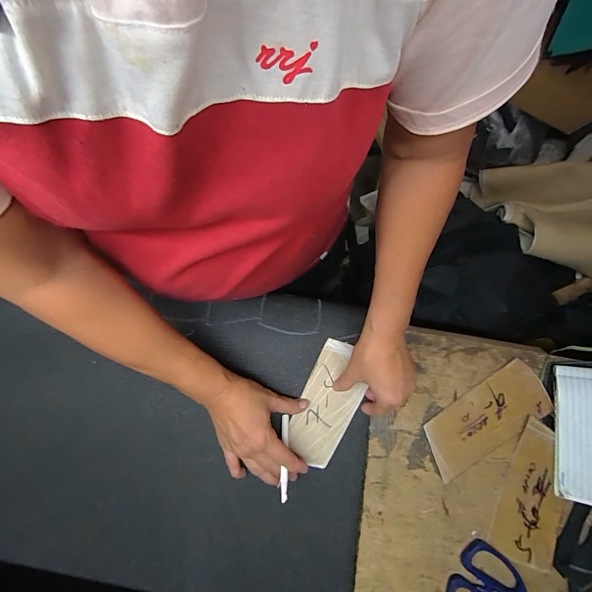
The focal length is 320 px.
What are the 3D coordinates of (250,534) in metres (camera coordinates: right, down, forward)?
(-0.054, 0.282, 0.373)

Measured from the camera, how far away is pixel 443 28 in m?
0.162

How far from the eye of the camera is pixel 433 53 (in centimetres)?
17.7

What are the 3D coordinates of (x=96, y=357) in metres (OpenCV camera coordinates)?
(-0.269, 0.083, 0.426)

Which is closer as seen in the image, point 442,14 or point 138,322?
point 442,14

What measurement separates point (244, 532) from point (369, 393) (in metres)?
0.221

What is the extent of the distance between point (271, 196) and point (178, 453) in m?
0.349

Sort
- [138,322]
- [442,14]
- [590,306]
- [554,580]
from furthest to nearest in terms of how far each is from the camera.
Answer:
[590,306] > [554,580] > [138,322] > [442,14]

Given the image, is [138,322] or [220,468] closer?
[138,322]

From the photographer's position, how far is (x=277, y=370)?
1.349 feet

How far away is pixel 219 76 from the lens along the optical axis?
0.147m

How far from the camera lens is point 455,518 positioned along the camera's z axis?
14.94 inches

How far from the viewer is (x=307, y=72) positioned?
14.5cm

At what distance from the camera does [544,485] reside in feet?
1.236

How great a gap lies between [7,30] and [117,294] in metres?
0.203

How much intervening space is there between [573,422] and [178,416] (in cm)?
48.2

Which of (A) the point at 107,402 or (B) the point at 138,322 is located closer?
(B) the point at 138,322

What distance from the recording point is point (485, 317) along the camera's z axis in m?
0.569

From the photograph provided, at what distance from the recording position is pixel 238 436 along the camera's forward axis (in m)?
0.343

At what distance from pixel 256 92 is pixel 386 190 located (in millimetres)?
202

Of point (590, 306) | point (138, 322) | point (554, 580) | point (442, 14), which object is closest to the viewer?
point (442, 14)

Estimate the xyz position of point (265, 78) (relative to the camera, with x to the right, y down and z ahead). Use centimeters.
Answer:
(-1.4, -10.2, 14.9)

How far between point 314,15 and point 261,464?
38.4cm
